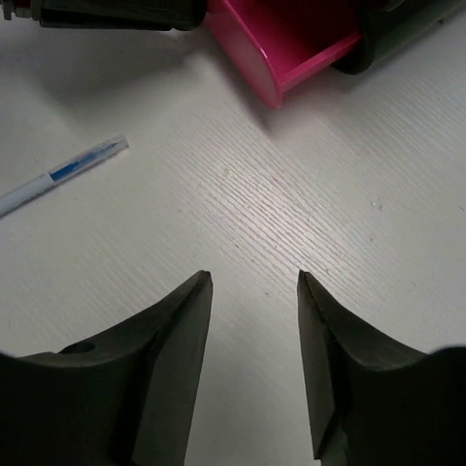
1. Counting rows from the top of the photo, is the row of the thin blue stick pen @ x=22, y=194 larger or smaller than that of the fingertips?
The row number is smaller for the thin blue stick pen @ x=22, y=194.
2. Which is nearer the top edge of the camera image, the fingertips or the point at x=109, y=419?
The fingertips are nearer the top of the camera image than the point at x=109, y=419.
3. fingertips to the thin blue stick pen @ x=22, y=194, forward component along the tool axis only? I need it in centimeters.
9.3 centimeters.
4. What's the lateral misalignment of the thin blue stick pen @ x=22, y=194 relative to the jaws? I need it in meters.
Estimate: 0.154 meters to the left.
